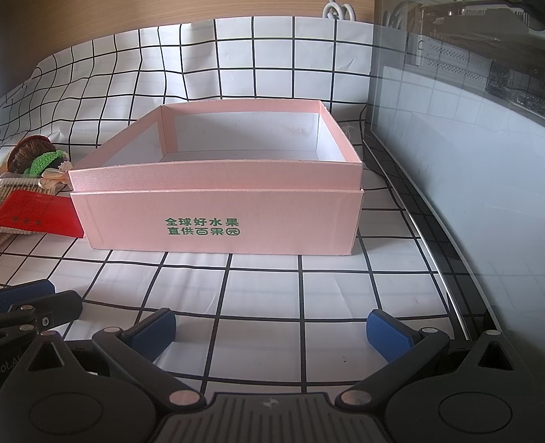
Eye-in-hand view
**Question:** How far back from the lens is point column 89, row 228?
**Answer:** 204 millimeters

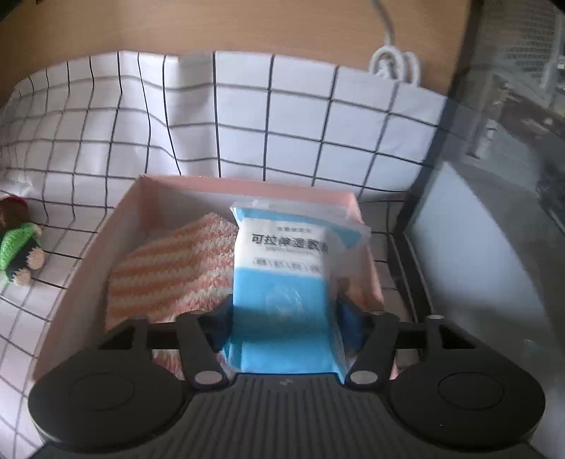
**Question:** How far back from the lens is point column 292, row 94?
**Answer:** 207 millimeters

